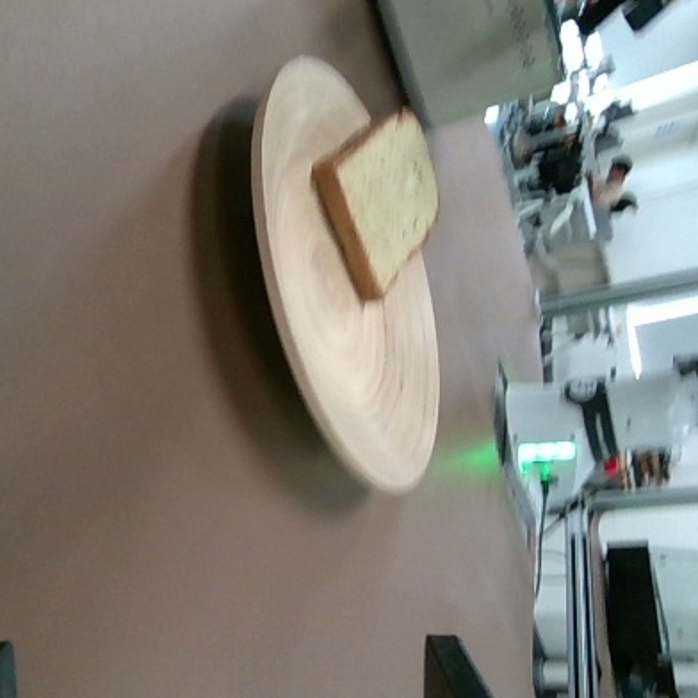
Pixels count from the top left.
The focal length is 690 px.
Approach-axis distance from fingertips to the round light-wood plate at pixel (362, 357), please. Give it in inches. Return JSON.
Answer:
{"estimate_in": 14.0}
Project the fingertip-to-bread vector onto the approach axis: how long is it? Give it in inches. Return JSON.
Answer:
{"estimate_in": 14.5}
Is the bread leftward or rightward of the gripper? Return JSON.
Answer:
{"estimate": "right"}
In this camera frame, is the bread above or below where the gripper is pointing, i.e. should it move up or down? Return JSON.
Answer:
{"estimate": "up"}
